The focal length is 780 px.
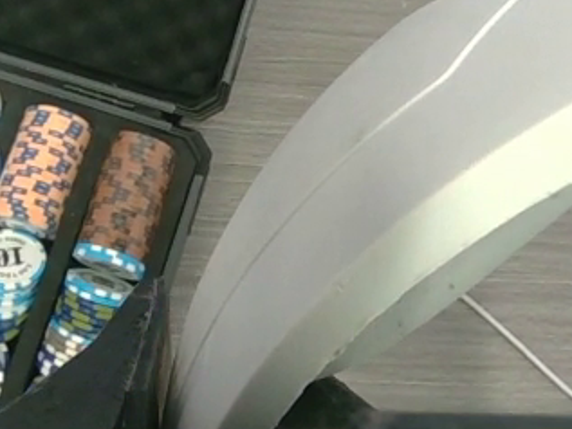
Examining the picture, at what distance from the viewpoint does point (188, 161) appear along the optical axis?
44.6 centimetres

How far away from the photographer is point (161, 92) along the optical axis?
455mm

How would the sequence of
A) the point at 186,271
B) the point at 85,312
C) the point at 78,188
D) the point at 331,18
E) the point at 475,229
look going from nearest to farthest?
the point at 475,229
the point at 85,312
the point at 78,188
the point at 186,271
the point at 331,18

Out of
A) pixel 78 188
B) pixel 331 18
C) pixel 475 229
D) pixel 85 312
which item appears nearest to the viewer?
pixel 475 229

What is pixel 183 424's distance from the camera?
9.0cm

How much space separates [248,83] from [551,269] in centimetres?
23.2

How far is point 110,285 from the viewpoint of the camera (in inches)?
16.05

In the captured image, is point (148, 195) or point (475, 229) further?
point (148, 195)

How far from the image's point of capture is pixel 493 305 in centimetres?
51.0

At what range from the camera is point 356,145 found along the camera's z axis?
8.4 centimetres

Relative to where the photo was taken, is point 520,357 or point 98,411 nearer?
point 98,411

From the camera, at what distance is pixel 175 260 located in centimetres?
44.7

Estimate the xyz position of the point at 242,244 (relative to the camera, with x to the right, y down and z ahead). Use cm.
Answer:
(-0.5, 0.4, 9.3)

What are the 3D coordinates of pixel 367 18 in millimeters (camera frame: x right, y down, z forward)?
(55, -137, 553)

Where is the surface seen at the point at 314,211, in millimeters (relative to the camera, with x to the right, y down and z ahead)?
(3, 0, 83)

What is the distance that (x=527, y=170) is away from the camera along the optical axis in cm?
7.1

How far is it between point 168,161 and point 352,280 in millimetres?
366

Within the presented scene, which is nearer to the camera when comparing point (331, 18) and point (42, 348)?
point (42, 348)

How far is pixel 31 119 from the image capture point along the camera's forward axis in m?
0.419

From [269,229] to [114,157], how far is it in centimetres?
35.1

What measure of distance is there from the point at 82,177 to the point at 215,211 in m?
0.096

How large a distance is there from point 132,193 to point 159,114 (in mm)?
60

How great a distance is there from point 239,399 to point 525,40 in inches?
1.81
